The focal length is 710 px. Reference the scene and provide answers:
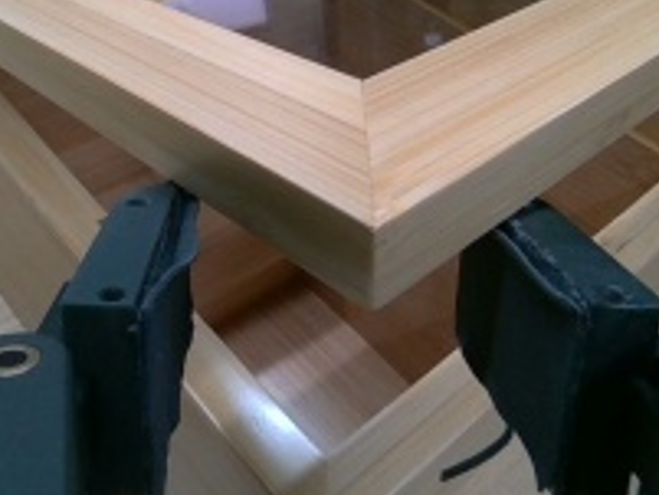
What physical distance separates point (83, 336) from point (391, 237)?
3.2 centimetres

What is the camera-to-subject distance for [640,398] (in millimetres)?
73

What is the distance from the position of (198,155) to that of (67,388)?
0.114ft

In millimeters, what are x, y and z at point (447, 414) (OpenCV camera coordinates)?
(21, 31, 137)

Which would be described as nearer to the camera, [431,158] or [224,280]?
[431,158]

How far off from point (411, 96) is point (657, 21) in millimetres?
47

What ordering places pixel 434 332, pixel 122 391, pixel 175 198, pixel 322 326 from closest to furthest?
pixel 122 391 → pixel 175 198 → pixel 434 332 → pixel 322 326

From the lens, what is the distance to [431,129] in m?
0.085

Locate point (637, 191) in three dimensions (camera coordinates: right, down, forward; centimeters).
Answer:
(8.8, -1.7, 21.3)

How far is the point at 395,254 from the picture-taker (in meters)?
0.075

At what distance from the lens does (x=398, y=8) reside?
24.7cm

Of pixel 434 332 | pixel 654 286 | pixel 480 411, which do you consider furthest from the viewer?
pixel 654 286

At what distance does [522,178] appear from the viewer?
87 mm

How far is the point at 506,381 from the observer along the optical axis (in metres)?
0.087

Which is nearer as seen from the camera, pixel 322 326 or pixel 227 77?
pixel 227 77

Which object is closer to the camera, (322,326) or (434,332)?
(434,332)

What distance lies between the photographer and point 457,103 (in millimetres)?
90

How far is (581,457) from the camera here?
0.255ft

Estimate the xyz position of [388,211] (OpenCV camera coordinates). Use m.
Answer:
(0.006, -0.004, 0.073)

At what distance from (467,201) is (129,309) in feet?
0.125

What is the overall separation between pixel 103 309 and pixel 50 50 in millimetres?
60

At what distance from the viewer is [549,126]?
0.283 feet
